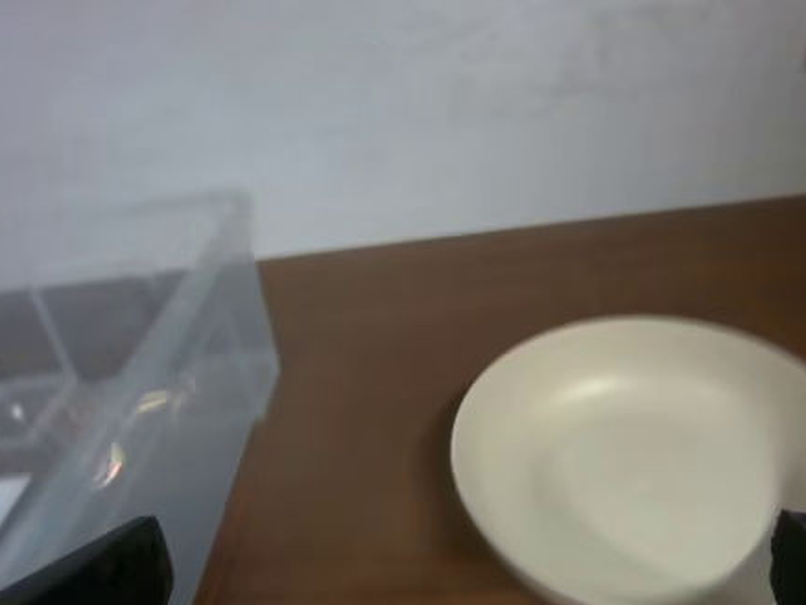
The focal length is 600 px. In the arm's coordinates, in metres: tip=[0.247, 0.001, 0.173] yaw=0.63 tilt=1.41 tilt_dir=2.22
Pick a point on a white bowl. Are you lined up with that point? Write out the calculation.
White bowl: pixel (648, 430)
Going straight down, the gripper lands: below the picture
Offset right in the picture ≈ 0.096 m
Offset up in the picture ≈ 0.213 m
Picture right, in the arm's axes = (cos(yaw), sin(yaw)) = (cos(0.63), sin(0.63)) = (0.808, 0.589)
Picture up, in the arm's axes = (-sin(yaw), cos(yaw)) = (-0.589, 0.808)
Move = offset right × picture right + offset up × picture up = 0.096 × (0.808, 0.589) + 0.213 × (-0.589, 0.808) = (-0.048, 0.229) m
Goal = tip + move = (0.247, 0.001) + (-0.048, 0.229) = (0.199, 0.230) m
Distance to move = √((-0.048)² + 0.229²) = 0.234 m
Lined up (within 0.02 m)? 0.234 ≥ 0.02, so no
